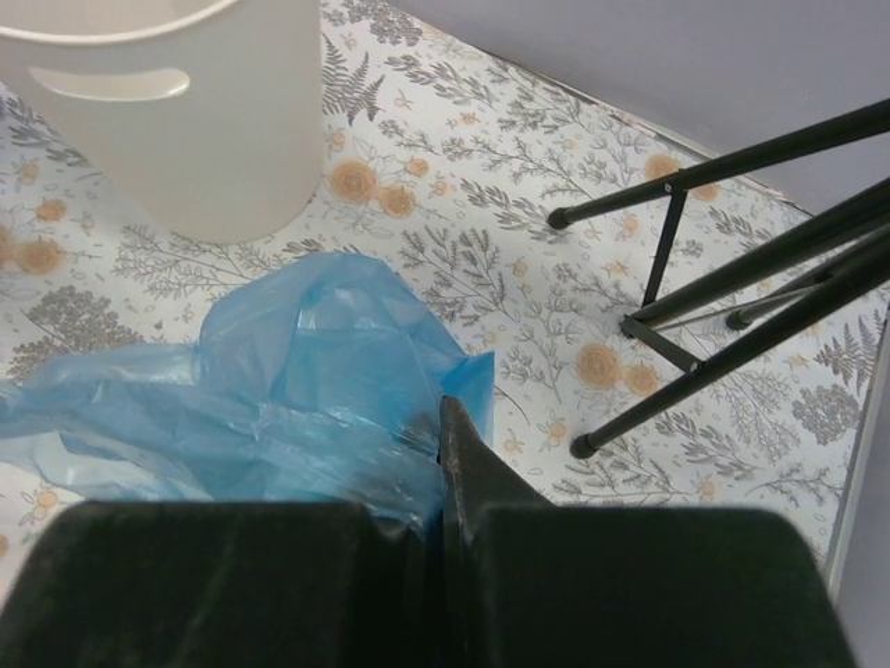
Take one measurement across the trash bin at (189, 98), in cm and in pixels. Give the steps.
Physical span: about 15.5 cm
Edges: (46, 121), (320, 121)
Span in the image = 320 - 46 = 274 px
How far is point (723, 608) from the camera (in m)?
0.030
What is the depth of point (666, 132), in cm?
52.7
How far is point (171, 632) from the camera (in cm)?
3.0
